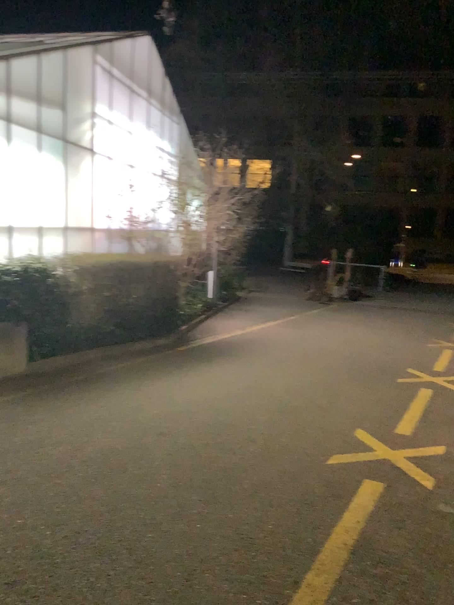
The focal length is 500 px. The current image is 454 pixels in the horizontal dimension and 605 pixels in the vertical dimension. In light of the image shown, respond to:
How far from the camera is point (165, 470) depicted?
151 inches

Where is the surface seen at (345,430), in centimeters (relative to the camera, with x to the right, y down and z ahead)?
(111, 125, 466)

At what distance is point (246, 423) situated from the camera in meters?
4.84

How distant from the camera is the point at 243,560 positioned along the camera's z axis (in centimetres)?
277

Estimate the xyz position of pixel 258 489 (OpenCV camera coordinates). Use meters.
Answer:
(0.23, 1.38, 3.57)

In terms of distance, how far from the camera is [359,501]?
344 cm

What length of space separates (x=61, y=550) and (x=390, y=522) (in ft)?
6.56

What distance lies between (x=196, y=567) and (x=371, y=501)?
1383 mm

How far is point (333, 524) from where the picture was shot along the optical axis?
10.3ft

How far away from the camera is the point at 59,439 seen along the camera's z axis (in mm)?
4281

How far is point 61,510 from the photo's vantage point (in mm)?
3184

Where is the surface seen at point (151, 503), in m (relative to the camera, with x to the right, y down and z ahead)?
(-0.50, 1.38, 3.33)

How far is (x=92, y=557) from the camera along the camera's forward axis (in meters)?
2.73

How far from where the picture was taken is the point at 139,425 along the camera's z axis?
4.70 metres
